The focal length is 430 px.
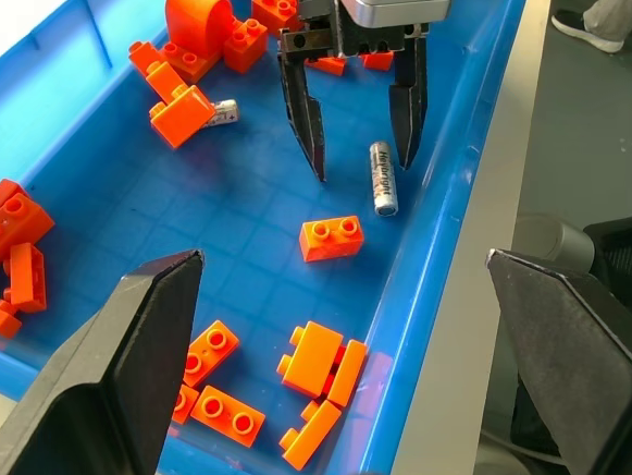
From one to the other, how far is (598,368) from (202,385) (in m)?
0.161

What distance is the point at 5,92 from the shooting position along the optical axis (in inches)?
7.61

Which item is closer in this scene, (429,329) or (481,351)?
(429,329)

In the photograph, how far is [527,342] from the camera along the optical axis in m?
0.088

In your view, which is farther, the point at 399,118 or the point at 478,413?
the point at 399,118

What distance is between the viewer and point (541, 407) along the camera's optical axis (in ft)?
0.267

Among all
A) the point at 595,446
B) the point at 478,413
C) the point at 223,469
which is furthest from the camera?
the point at 478,413

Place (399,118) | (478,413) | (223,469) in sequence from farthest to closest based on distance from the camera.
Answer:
(399,118) → (478,413) → (223,469)

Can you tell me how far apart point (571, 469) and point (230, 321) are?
0.159 meters

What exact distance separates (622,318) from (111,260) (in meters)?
0.206

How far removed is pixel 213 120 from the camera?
0.250 meters

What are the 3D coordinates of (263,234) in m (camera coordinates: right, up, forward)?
(-0.028, 0.001, 0.230)

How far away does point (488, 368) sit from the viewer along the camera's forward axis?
0.725ft

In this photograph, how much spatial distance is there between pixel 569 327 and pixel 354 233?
0.477ft

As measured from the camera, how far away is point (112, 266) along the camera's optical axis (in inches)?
8.23

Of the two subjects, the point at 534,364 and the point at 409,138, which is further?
the point at 409,138

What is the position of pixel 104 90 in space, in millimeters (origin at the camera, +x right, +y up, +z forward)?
(-124, 86, 250)

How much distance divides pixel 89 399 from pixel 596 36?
5.856ft

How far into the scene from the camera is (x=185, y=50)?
0.855ft

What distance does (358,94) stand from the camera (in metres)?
0.286

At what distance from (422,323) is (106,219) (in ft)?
0.539

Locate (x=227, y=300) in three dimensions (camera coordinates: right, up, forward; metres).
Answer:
(-0.044, -0.031, 0.211)

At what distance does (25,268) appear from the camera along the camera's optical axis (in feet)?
0.613
